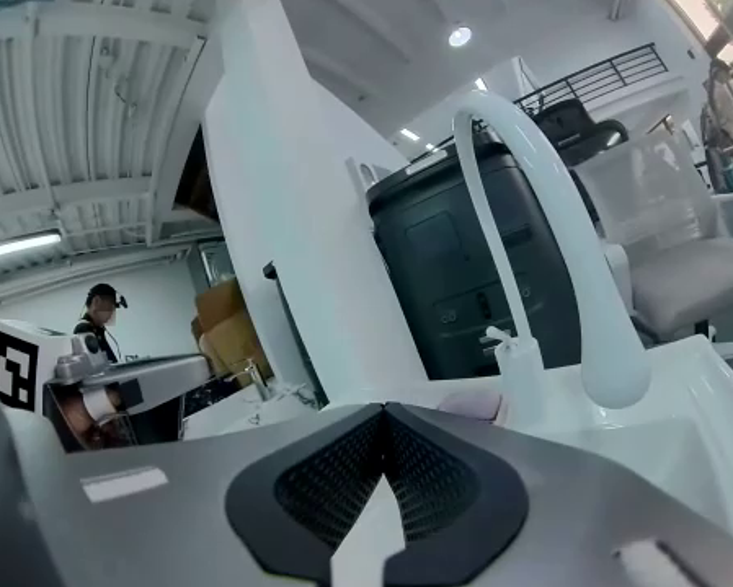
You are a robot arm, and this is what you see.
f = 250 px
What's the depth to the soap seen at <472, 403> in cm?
34.7
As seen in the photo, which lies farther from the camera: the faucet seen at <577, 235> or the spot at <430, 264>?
spot at <430, 264>
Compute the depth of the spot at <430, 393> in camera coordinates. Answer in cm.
42.6
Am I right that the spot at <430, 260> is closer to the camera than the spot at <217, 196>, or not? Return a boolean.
true
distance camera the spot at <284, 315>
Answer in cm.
133.1
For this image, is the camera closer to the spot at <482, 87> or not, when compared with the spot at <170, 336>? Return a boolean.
false
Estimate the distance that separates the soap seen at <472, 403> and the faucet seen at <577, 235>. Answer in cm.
34.9
